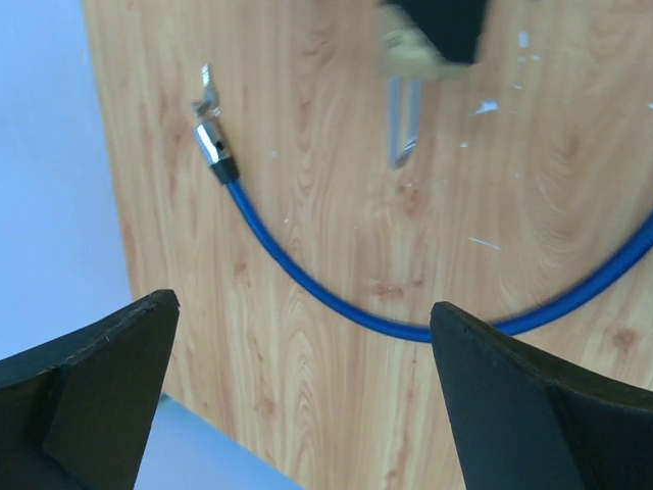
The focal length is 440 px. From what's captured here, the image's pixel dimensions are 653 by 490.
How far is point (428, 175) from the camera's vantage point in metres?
0.329

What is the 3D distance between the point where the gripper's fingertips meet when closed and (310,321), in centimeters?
30.8

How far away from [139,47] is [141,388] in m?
0.459

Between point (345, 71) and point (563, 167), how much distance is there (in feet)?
0.554

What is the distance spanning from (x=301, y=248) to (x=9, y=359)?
1.134ft

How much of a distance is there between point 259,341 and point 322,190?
0.710 feet

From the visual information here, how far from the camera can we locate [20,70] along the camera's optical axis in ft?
1.537

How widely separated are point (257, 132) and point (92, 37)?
10.83 inches

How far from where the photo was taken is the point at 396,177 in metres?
0.344

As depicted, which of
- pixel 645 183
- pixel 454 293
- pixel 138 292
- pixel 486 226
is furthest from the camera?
pixel 138 292

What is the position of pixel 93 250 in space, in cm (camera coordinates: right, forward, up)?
(-32.4, 59.4, -0.8)

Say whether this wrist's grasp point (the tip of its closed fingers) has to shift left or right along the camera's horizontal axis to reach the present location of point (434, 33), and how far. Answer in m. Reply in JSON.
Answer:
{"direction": "right", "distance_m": 0.042}

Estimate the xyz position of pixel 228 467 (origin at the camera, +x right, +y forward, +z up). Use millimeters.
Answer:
(-139, 609, -313)

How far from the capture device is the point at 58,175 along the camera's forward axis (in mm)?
530

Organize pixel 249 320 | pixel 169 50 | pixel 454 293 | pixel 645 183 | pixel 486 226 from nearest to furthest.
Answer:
pixel 645 183, pixel 486 226, pixel 454 293, pixel 169 50, pixel 249 320

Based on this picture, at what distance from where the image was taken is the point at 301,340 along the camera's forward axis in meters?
0.470

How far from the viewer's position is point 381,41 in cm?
31.6

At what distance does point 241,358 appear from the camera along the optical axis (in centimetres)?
54.4

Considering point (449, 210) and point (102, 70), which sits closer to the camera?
point (449, 210)

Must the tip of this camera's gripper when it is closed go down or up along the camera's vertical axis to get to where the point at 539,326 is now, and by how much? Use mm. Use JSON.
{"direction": "down", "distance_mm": 36}

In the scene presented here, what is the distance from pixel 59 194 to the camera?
53.6cm

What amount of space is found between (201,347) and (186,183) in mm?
230

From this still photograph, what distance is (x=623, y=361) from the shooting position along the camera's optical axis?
0.964ft

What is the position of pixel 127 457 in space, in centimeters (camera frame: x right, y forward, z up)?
(-5.0, 10.8, -5.4)

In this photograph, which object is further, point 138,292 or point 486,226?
point 138,292

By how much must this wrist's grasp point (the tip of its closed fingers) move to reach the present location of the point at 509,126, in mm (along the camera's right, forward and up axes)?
(125, 138, 96)

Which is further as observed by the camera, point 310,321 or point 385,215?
point 310,321
